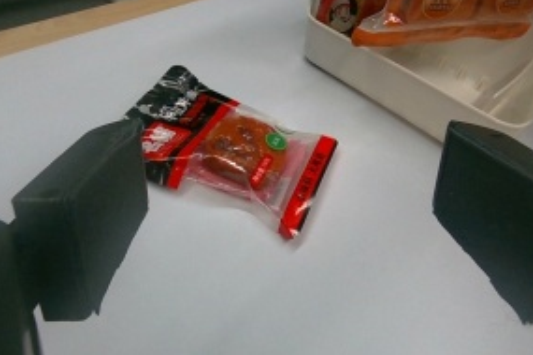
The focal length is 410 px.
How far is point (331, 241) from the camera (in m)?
0.274
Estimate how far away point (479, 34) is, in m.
0.364
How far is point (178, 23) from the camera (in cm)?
44.2
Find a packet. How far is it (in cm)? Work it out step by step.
Pixel: (214, 144)
Endpoints: (133, 108), (315, 194)
Apparent size = sqrt((315 - 133)^2 + (194 - 108)^2) = 201 px
Real size: about 15.4 cm
Distance from the camera = focal length * real size / apparent size = 410 * 15.4 / 201 = 31.4 cm
